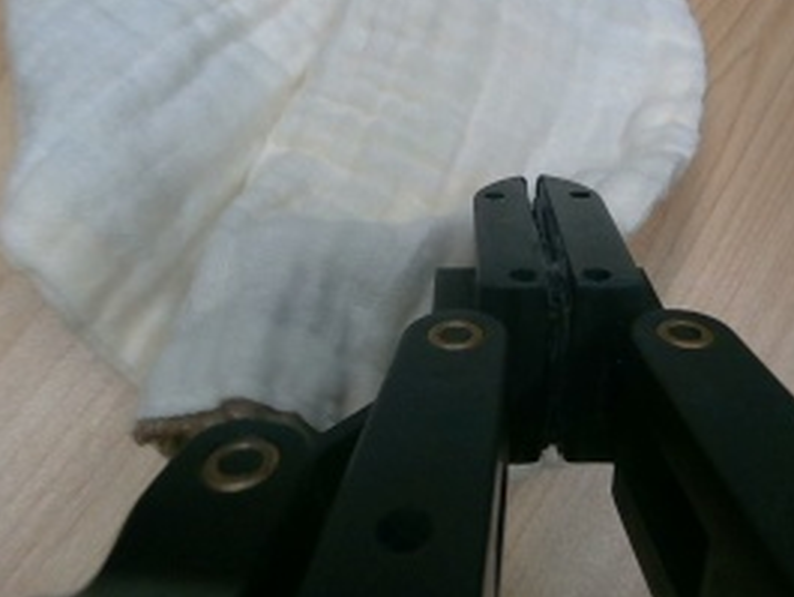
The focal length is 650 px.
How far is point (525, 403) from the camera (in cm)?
8.0
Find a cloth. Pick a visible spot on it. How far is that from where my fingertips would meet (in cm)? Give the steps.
Where the fingertips would meet: pixel (543, 254), depth ~ 11.2 cm
Cloth: pixel (346, 79), depth ~ 14.1 cm
Forward = object depth - fingertip depth = 14.1 - 11.2 = 2.9 cm
Right of the fingertips ~ -4.0 cm
Down from the fingertips ~ -3.7 cm
Distance = sqrt(forward**2 + right**2 + down**2) = sqrt(2.9**2 + (-4.0)**2 + (-3.7)**2) = 6.2 cm
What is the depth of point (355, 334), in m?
0.102
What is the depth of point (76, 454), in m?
0.115
